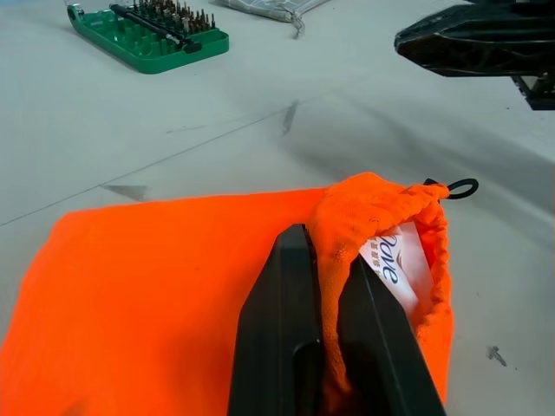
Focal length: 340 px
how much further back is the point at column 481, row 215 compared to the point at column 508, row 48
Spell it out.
five centimetres
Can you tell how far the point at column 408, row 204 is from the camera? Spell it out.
eleven centimetres
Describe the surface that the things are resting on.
A light grey, flat surface with scuff marks
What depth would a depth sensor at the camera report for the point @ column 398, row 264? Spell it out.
ten centimetres
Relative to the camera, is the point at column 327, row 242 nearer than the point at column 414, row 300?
yes
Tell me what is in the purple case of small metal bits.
The case is green, not purple; it holds screwdriver-style bits
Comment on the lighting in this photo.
The scene is brightly lit, with soft shadows on the surface at the right.
